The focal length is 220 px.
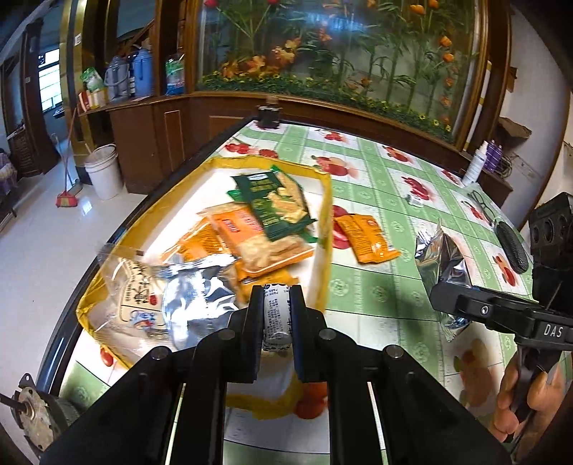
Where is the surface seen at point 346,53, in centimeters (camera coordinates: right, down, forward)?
(40.3, -102.9, 88.5)

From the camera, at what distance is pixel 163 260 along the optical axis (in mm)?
199

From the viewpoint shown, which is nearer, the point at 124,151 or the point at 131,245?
the point at 131,245

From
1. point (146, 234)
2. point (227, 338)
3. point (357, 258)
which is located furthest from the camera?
point (357, 258)

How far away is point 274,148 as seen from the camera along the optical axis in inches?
17.74

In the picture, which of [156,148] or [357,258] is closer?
[357,258]

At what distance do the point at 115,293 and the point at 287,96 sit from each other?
1.258 meters

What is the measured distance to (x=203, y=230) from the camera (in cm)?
20.9

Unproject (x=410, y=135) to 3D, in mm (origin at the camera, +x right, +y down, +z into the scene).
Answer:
(812, -600, 1055)

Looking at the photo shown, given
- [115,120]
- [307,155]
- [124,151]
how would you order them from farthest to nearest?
1. [124,151]
2. [115,120]
3. [307,155]

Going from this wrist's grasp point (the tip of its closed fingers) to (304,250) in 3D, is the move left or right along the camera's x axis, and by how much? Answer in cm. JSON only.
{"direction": "right", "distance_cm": 2.6}

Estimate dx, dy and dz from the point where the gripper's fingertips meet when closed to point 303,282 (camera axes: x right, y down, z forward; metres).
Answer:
(0.028, 0.012, 0.082)

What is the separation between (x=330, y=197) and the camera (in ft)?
0.832

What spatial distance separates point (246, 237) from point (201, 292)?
65 mm

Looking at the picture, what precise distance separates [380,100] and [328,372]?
1.418 meters

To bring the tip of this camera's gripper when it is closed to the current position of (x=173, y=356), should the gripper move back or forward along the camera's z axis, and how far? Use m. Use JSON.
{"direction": "back", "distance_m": 0.063}

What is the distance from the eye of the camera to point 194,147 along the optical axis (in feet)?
4.427

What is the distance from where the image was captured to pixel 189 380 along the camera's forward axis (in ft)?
0.173

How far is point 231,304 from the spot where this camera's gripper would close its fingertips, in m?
0.034

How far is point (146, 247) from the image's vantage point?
214mm

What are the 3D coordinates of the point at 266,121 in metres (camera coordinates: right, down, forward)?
(-0.025, -0.303, 0.538)

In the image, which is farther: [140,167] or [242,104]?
[140,167]

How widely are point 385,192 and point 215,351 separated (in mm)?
392

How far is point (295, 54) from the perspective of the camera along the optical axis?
912 mm

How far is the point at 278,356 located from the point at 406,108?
1477mm

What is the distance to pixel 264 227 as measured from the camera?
194 mm

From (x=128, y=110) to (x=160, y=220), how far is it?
1.369 metres
